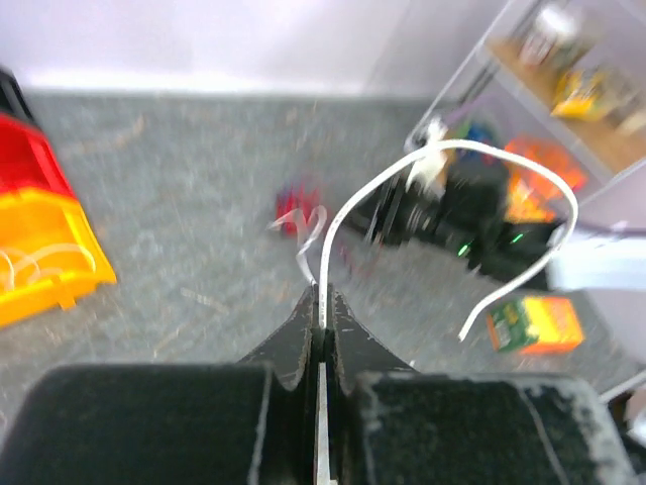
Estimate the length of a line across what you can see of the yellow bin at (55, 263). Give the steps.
Physical size: about 12.9 cm
Edges: (58, 195), (58, 304)
Size in the image = 304 - 195 = 109 px
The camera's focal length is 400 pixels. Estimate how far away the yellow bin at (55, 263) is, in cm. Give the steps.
Distance from the camera = focal length * physical size / size in the image = 400 * 12.9 / 109 = 47.3 cm
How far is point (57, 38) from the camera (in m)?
0.57
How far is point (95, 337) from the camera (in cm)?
45.8
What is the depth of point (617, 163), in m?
0.57
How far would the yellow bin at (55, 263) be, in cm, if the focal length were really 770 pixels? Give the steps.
Distance from the camera = focal length * physical size / size in the image = 770 * 12.9 / 109 = 91.1 cm
